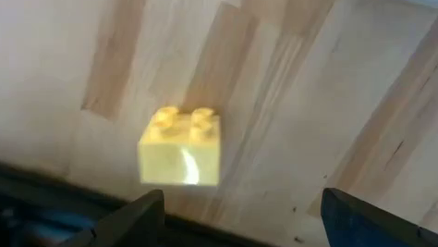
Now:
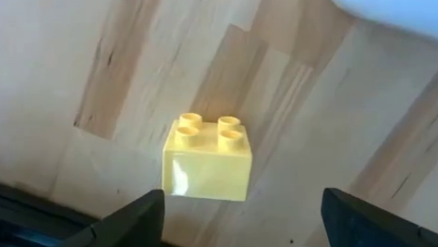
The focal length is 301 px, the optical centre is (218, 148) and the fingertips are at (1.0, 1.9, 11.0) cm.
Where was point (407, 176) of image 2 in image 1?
[399, 144]
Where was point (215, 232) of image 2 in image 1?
[221, 205]
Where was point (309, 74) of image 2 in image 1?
[300, 44]
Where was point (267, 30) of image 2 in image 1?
[257, 3]
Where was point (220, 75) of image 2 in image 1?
[215, 52]
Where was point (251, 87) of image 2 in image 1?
[245, 62]
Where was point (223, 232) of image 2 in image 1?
[228, 205]
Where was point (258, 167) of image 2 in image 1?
[254, 146]
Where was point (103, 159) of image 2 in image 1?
[111, 139]
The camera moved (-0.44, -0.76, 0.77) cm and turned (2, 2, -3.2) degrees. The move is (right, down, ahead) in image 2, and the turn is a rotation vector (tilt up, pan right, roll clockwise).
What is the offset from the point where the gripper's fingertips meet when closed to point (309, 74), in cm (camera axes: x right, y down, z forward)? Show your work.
In image 1: (300, 44)
Lens distortion: small
With the camera's turn undone = (300, 44) rotated by (-2, -2, 3.2) degrees = (293, 61)
Disparity in x = 293 - 309 = -16 px
Pixels from centre = 293 - 218 = 75 px
Depth = (focal length * move right - pixels from centre * move ahead) / disparity = (301 * (-0.44) - 75 * 0.77) / (-16) = (-132.44 - 57.75) / (-16) = -190.19 / (-16) = 11.9 cm
Right of the camera = (x - centre x) * depth / focal length = (309 - 218) * 11.9 / 301 = 3.6 cm
Down from the camera = (y - centre y) * depth / focal length = (74 - 148) * 11.9 / 301 = -2.9 cm
Offset = (right, down, depth) - fingertips = (3.6, -2.9, 11.9) - (1.0, 1.9, 11.0) = (2.6, -4.8, 0.9) cm
Is that point where the fingertips would close? no
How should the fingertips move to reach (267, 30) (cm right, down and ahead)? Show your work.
In image 1: (257, 3)
Lens distortion: small
With the camera's turn undone = (257, 3) rotated by (-2, -2, 3.2) degrees = (253, 18)
Disparity in x = 253 - 267 = -14 px
Pixels from centre = 253 - 218 = 35 px
Depth = (focal length * move right - pixels from centre * move ahead) / disparity = (301 * (-0.44) - 35 * 0.77) / (-14) = (-132.44 - 26.95) / (-14) = -159.39 / (-14) = 11.4 cm
Right of the camera = (x - centre x) * depth / focal length = (267 - 218) * 11.4 / 301 = 1.9 cm
Down from the camera = (y - centre y) * depth / focal length = (30 - 148) * 11.4 / 301 = -4.5 cm
Offset = (right, down, depth) - fingertips = (1.9, -4.5, 11.4) - (1.0, 1.9, 11.0) = (0.9, -6.4, 0.4) cm
Is that point where the fingertips would close? no
